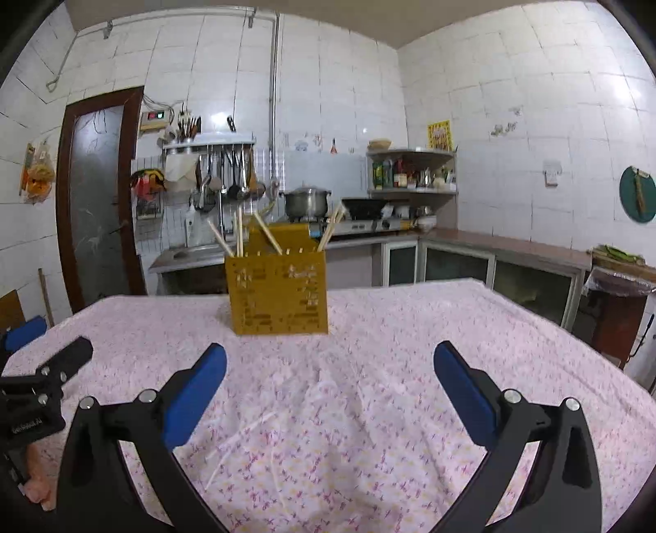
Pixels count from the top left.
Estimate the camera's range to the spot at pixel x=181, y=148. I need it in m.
The spot at pixel x=181, y=148 sits about 1.16 m away.

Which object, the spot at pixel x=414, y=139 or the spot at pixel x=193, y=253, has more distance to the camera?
The spot at pixel x=414, y=139 is more distant.

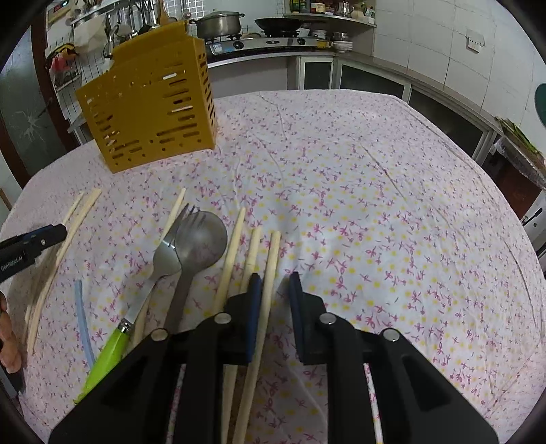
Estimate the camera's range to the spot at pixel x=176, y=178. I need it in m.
The spot at pixel x=176, y=178 sits about 0.19 m away.

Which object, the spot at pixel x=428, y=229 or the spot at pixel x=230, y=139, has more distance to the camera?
The spot at pixel x=230, y=139 is more distant.

